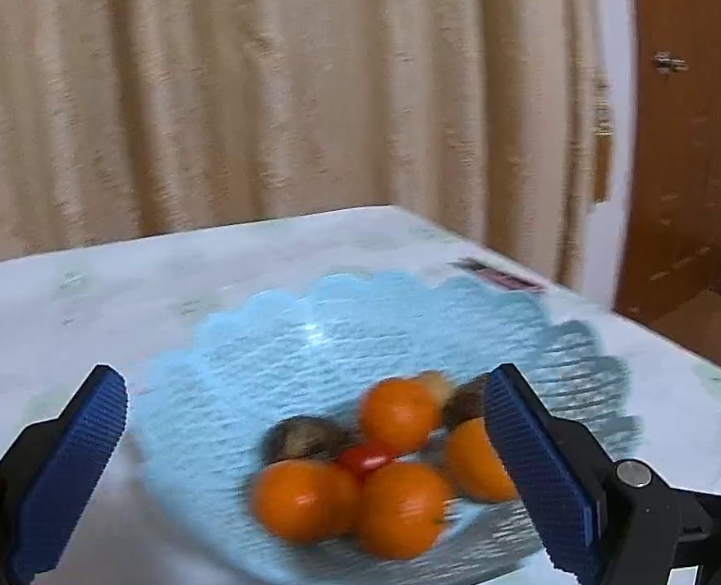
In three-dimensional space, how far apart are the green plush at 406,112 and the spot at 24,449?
Not visible
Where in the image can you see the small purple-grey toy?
Not in this picture
Does the camera see the spot at 182,52 at a greater distance than the spot at 700,52? Write 1 for yes and 0 for no.
0
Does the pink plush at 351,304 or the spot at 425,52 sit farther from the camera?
No pink plush in this image
